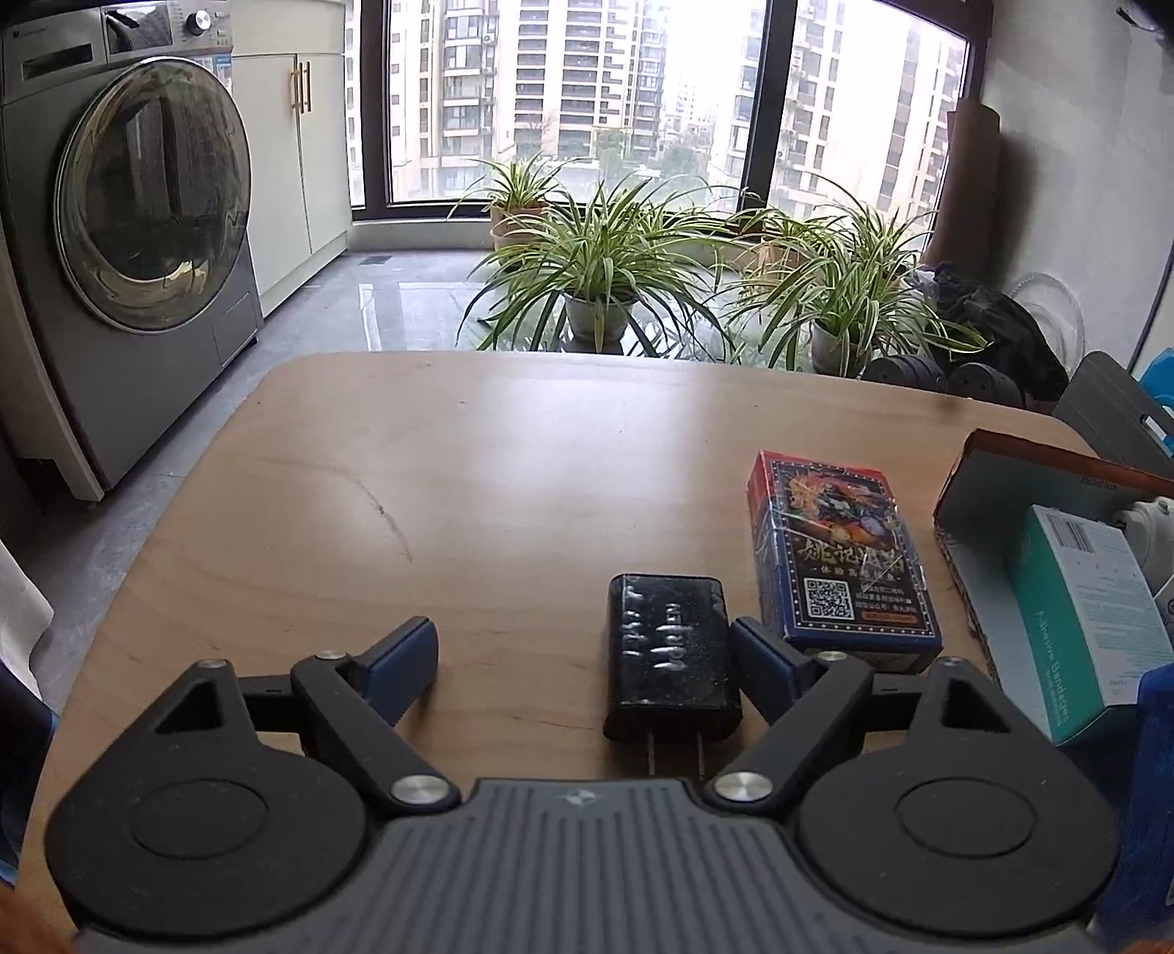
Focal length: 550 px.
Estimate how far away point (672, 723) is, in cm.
14.3
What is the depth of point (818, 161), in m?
1.40
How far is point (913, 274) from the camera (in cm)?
118.4
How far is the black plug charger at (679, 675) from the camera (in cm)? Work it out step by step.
Real size ≈ 3.7 cm
Edges: (608, 673), (736, 677)
Apparent size = √((736 - 608)² + (677 - 673)²) = 128 px
Distance = focal length × real size / apparent size = 550 × 3.7 / 128 = 15.9 cm
